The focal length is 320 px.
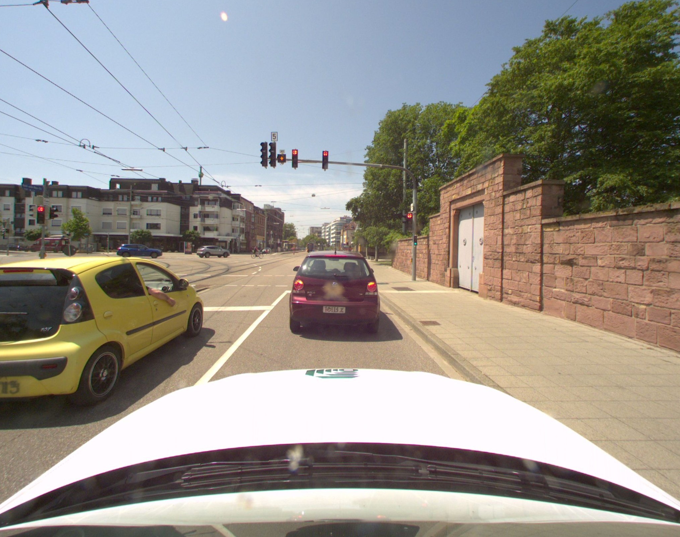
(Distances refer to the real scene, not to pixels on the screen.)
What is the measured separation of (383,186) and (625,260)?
20.5 meters

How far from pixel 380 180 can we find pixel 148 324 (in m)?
21.8

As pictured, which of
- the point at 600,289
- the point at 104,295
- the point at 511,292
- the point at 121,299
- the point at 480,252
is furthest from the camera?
the point at 480,252

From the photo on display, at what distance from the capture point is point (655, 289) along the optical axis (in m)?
4.76

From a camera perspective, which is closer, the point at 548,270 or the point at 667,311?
the point at 667,311

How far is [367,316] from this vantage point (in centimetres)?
554

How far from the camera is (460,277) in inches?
471

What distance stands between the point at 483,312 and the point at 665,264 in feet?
10.1

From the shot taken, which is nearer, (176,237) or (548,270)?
(548,270)

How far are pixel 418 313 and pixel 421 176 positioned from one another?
19312 mm

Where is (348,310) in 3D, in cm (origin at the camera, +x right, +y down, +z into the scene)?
(13, 69, 555)

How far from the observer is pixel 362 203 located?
2674 cm

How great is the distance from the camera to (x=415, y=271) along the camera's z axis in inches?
602

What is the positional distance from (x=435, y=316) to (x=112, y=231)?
2922 inches

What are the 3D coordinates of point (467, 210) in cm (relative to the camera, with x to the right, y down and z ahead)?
(445, -202, 1141)

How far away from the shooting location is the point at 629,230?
16.8ft

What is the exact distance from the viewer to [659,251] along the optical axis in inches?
184

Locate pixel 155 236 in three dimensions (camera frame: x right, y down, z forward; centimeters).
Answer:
(-3661, -620, 6221)

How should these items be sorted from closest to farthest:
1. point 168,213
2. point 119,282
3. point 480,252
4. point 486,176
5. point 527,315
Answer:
1. point 119,282
2. point 527,315
3. point 486,176
4. point 480,252
5. point 168,213

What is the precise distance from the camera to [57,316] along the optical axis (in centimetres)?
289

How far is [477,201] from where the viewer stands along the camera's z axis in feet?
33.5

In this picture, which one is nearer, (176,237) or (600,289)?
(600,289)

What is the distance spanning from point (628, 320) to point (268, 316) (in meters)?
6.23
